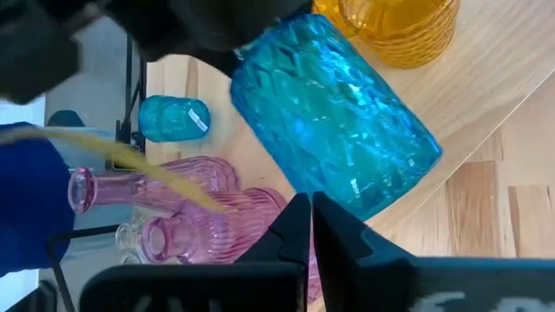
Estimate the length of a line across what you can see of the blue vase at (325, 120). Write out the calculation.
True size ≈ 5.9 cm
Opposite edges: (277, 164), (378, 74)
Apparent size = √((378 - 277)² + (164 - 74)²) = 135 px
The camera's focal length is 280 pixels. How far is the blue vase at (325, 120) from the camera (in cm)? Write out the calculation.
Depth = focal length · true size / apparent size = 280 · 5.9 / 135 = 12.2 cm
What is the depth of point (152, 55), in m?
0.105
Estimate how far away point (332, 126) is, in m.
0.115
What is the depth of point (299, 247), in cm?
6.4
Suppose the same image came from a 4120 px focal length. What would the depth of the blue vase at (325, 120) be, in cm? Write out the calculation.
Depth = focal length · true size / apparent size = 4120 · 5.9 / 135 = 180.1 cm
